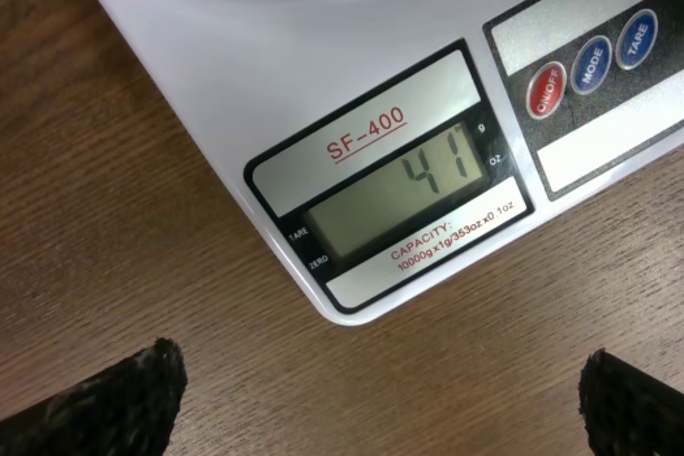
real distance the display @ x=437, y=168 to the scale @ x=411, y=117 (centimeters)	1.6
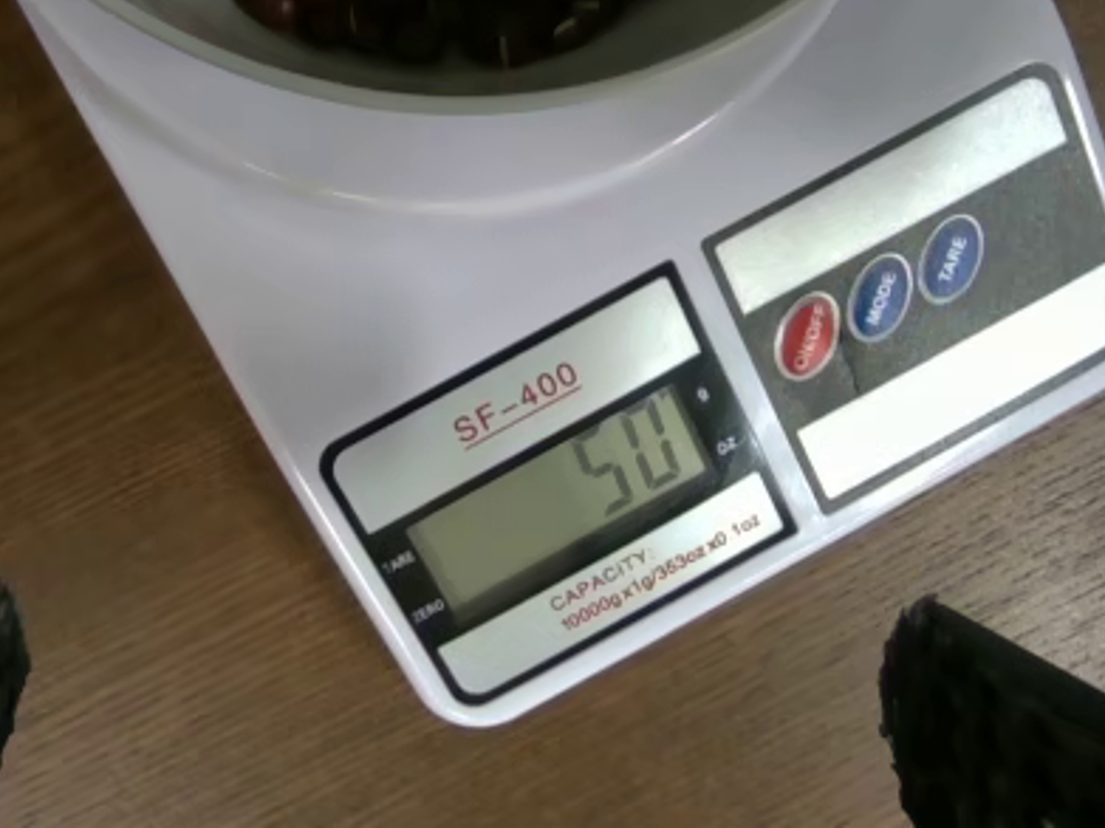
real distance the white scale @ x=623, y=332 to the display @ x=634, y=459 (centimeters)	2.3
